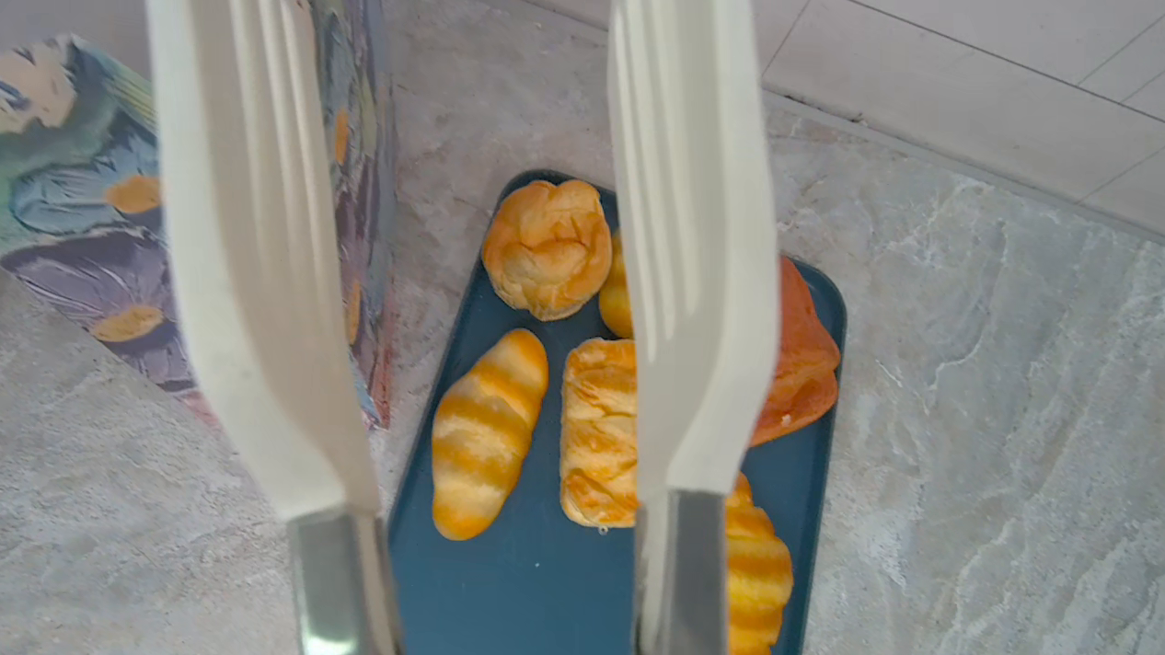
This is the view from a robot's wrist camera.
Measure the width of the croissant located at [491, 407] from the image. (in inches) 2.4 inches
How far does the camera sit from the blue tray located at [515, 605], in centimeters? 38.3 centimeters
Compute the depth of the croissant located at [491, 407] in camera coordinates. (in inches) 14.7 inches
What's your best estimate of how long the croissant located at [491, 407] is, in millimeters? 126 millimeters
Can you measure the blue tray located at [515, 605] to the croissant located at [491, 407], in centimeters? 11.6 centimeters
